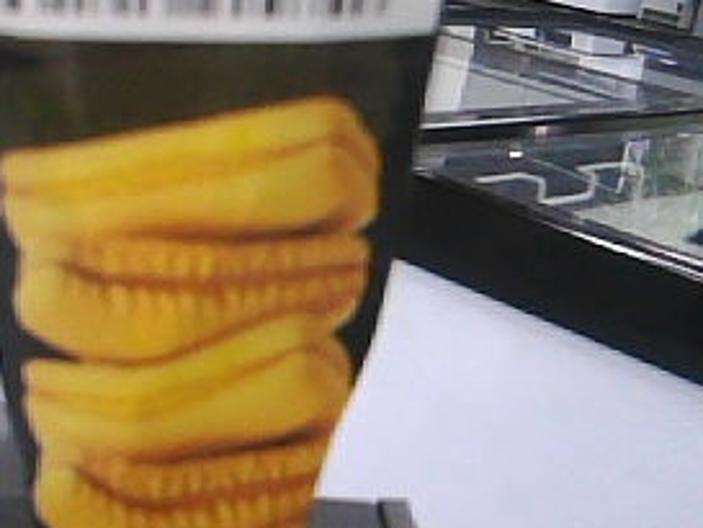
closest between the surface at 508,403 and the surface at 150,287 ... surface at 150,287
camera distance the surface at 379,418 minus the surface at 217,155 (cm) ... 113
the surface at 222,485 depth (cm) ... 8
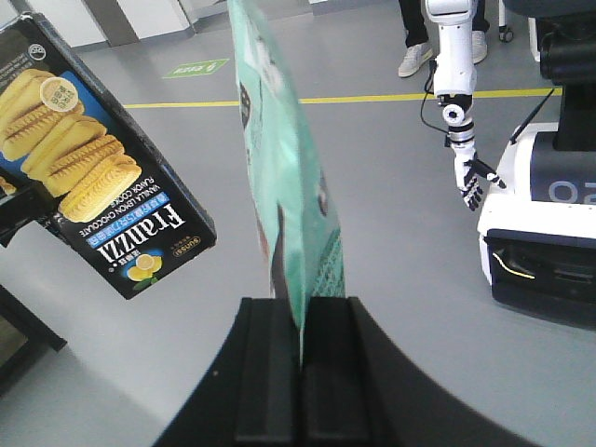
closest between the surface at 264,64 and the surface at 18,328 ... surface at 264,64
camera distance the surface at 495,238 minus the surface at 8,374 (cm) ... -65
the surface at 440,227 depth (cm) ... 158
